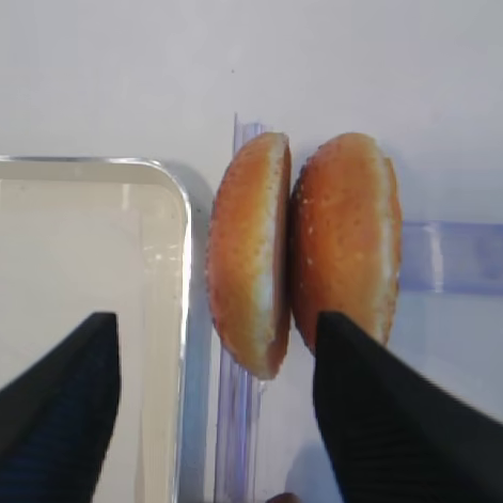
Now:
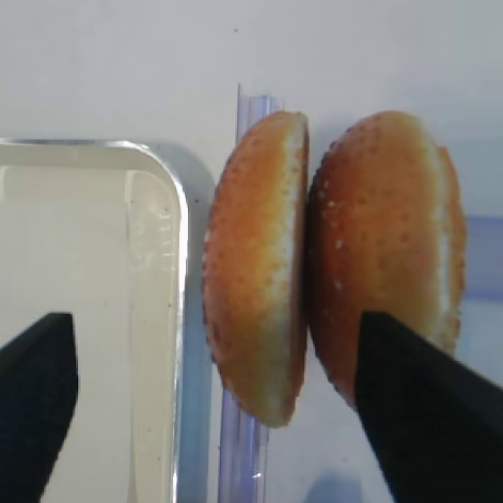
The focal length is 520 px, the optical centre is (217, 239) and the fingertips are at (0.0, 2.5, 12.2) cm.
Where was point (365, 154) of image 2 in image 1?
[330, 163]
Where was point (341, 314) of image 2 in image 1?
[312, 284]
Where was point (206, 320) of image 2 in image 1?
[209, 289]
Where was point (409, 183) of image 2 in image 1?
[360, 182]
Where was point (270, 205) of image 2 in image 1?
[258, 197]
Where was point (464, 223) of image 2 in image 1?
[400, 211]
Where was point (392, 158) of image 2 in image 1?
[348, 165]
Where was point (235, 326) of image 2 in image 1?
[231, 286]
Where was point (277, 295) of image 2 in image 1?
[263, 262]
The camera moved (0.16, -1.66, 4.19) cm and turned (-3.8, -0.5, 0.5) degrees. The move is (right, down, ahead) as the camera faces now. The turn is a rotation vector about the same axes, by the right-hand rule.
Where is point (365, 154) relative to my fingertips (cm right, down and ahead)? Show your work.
Match in image 1: (330, 163)
Lens distortion: small
Without the rotation = (330, 163) rotated by (3.8, 0.5, -0.5) degrees = (335, 126)
Shift in x = 335 - 365 = -30 px
Pixels from centre = 335 - 217 = 118 px
Depth = (focal length * move right - pixels from centre * move ahead) / shift = (520 * 0.16 - 118 * 4.19) / (-30) = (83.2 - 494.42) / (-30) = -411.22 / (-30) = 13.7 cm
Right of the camera = (x - centre x) * depth / focal length = (365 - 217) * 13.7 / 520 = 3.9 cm
Down from the camera = (y - centre y) * depth / focal length = (154 - 239) * 13.7 / 520 = -2.2 cm
Offset = (right, down, depth) - fingertips = (3.9, -2.2, 13.7) - (0.0, 2.5, 12.2) = (3.9, -4.7, 1.5) cm
Is that point where the fingertips would close? no
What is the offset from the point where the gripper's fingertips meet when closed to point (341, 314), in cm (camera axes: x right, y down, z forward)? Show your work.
Match in image 1: (312, 284)
Lens distortion: small
Without the rotation = (312, 284) rotated by (3.8, 0.5, -0.5) degrees = (317, 249)
Shift in y = 249 - 314 = -65 px
Pixels from centre = 249 - 239 = 10 px
Depth = (focal length * move down - pixels from centre * move ahead) / shift = (520 * (-1.66) - 10 * 4.19) / (-65) = (-863.2 - 41.9) / (-65) = -905.1 / (-65) = 13.9 cm
Right of the camera = (x - centre x) * depth / focal length = (341 - 217) * 13.9 / 520 = 3.3 cm
Down from the camera = (y - centre y) * depth / focal length = (314 - 239) * 13.9 / 520 = 2.0 cm
Offset = (right, down, depth) - fingertips = (3.3, 2.0, 13.9) - (0.0, 2.5, 12.2) = (3.3, -0.5, 1.7) cm
Is that point where the fingertips would close? no
